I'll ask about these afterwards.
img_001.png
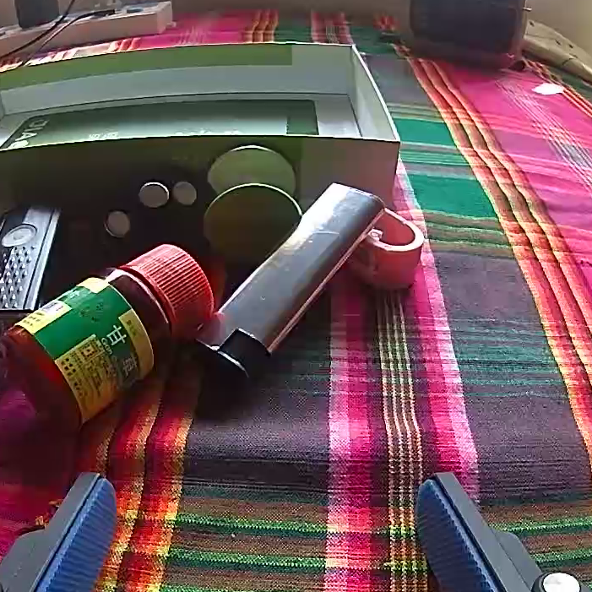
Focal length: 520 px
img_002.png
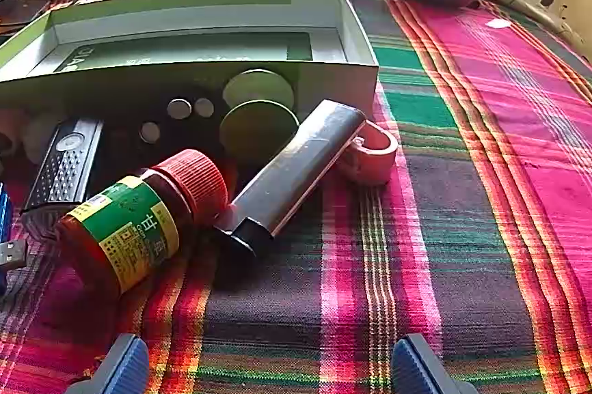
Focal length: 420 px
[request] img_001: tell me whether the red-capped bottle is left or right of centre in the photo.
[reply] left
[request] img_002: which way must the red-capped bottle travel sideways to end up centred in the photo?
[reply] right
